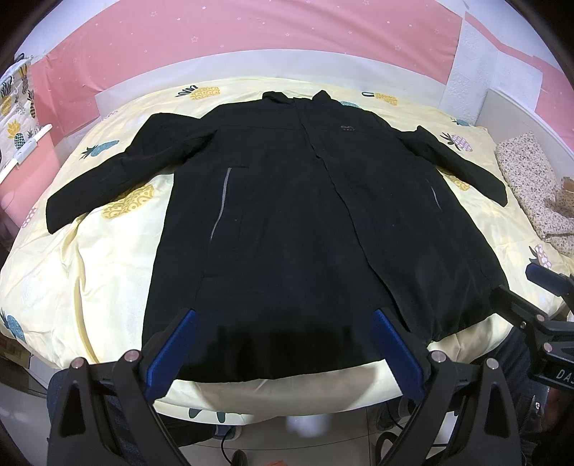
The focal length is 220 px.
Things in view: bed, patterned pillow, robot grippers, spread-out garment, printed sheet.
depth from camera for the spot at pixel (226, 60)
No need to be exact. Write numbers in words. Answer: Sixty-two centimetres
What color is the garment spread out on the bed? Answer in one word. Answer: Black
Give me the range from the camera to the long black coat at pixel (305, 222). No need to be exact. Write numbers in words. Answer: Twenty-five centimetres
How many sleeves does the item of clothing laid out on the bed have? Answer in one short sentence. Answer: It has two sleeves.
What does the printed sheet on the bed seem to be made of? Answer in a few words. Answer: Soft woven fabric
